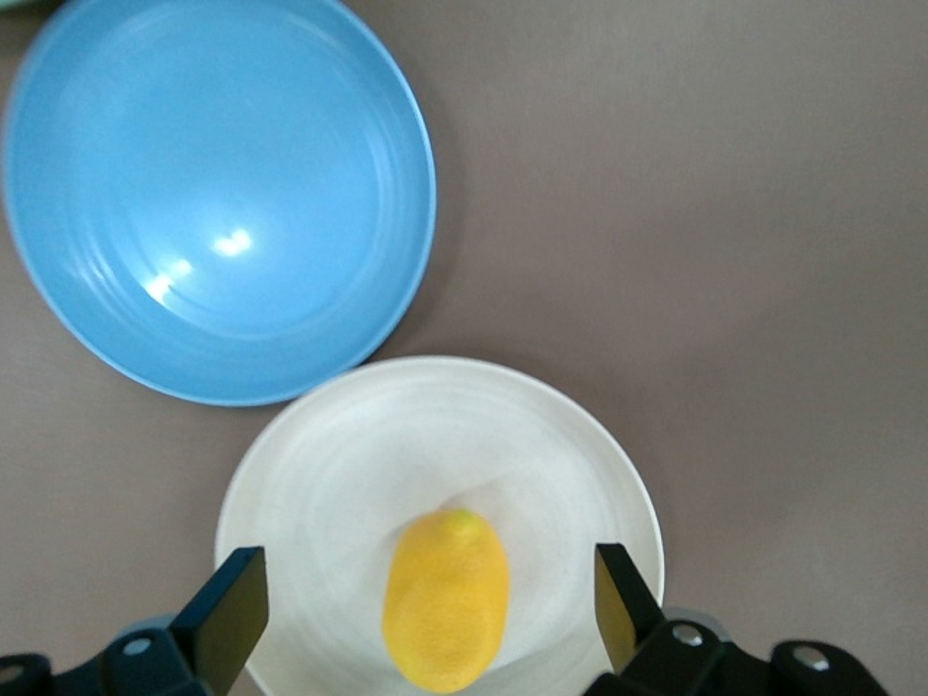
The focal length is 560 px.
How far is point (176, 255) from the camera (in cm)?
27.2
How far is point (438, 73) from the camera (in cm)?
26.4
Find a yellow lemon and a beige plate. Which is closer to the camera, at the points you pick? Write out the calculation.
Yellow lemon: pixel (448, 599), depth ≈ 23.7 cm
Beige plate: pixel (350, 479), depth ≈ 29.0 cm
Compare the depths: 23.7 < 29.0
Answer: yellow lemon
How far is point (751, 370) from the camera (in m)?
0.29
